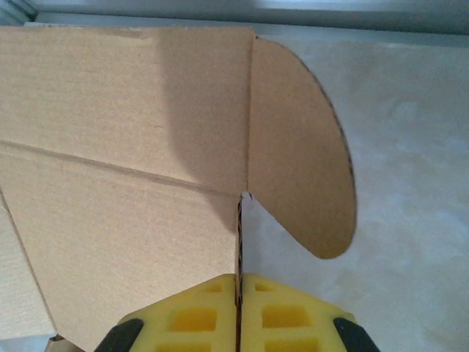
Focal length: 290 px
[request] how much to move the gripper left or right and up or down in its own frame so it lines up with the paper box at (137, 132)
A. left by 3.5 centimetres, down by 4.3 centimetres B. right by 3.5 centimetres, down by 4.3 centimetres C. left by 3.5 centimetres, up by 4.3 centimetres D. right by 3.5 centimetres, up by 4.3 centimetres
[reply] C
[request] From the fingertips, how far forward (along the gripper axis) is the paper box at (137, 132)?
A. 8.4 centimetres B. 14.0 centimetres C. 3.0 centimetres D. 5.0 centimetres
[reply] C
